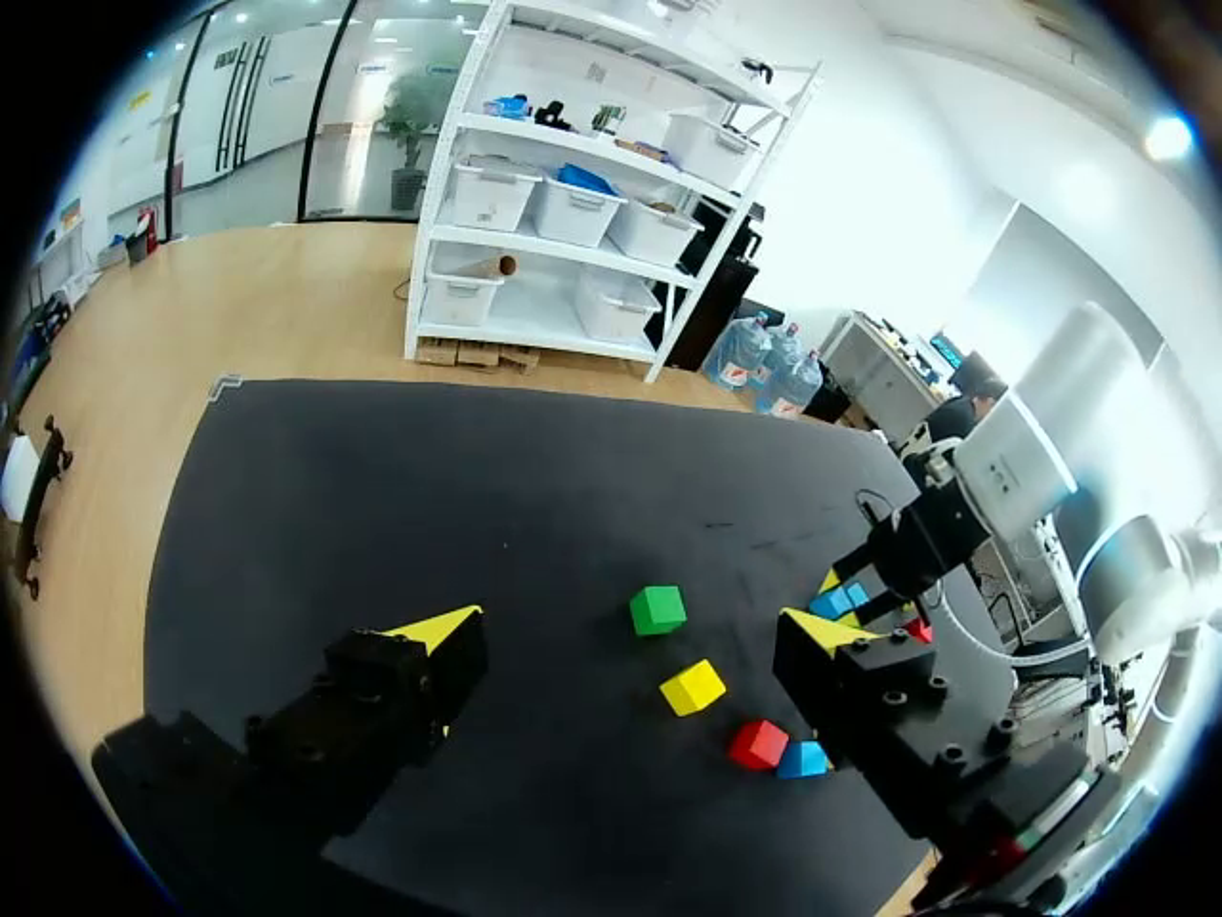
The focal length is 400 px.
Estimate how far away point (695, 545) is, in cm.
37.9
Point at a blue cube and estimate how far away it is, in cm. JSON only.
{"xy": [804, 759], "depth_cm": 23.1}
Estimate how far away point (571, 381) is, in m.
1.682
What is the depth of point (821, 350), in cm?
264.5
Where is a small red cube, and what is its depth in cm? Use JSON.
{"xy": [757, 749], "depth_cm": 22.9}
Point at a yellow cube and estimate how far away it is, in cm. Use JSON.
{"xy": [694, 688], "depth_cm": 24.9}
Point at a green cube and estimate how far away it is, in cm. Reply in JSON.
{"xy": [655, 606], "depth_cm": 28.6}
